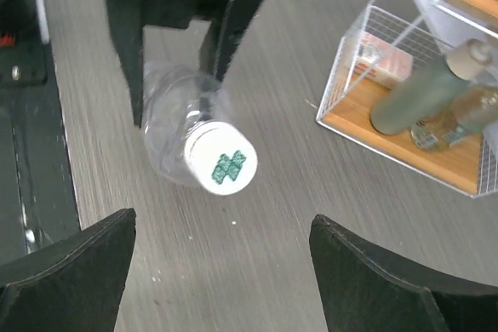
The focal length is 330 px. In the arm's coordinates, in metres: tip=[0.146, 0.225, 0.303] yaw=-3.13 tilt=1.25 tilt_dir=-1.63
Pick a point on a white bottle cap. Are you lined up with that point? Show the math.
White bottle cap: at (468, 60)
Where the gripper would land if lowered straight down: (174, 273)
Error right in the picture: about 0.325 m
Error up in the picture: about 0.241 m
Picture right, in the arm's axes = (cos(yaw), sin(yaw)) = (cos(-3.13), sin(-3.13)) = (-1.000, -0.012)
Picture up, in the arm's axes = (-sin(yaw), cos(yaw)) = (0.012, -1.000)
Move = error right * picture right + error up * picture up = 0.325 * (-1.000, -0.012) + 0.241 * (0.012, -1.000) = (-0.322, -0.245) m
Target = tip + move = (0.146, 0.225) + (-0.322, -0.245) = (-0.176, -0.020) m
Distance to move = sqrt((-0.322)^2 + (-0.245)^2) = 0.405 m
Lined up (within 0.02 m)? 0.405 >= 0.02, so no
